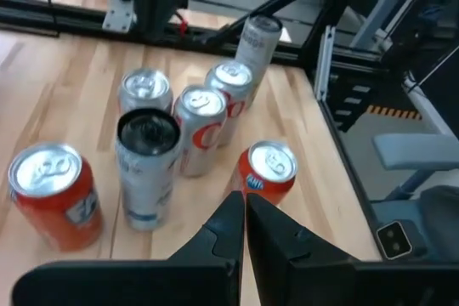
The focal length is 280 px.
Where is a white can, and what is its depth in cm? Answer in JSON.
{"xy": [262, 32], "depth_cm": 39.7}
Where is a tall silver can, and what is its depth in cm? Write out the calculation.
Position in the image: (148, 139)
Edges: (118, 166), (173, 172)
Size in pixels = √((173 − 118)² + (172 − 166)²) = 55 px
Actual size ≈ 4.8 cm
Distance = focal length × actual size / size in pixels = 280 × 4.8 / 55 = 24.4 cm
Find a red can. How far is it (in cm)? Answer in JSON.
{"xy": [50, 174], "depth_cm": 22.7}
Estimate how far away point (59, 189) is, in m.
0.22
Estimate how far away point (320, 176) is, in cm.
45.6
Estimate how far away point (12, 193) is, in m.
0.22
